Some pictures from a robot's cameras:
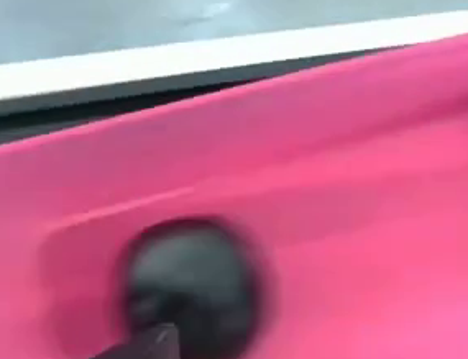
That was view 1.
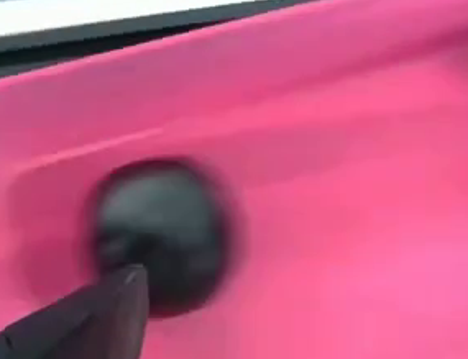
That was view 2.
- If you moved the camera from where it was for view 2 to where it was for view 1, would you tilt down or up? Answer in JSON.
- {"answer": "up"}
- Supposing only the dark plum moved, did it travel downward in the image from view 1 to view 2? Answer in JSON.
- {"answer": "no"}
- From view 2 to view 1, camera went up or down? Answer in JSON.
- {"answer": "up"}
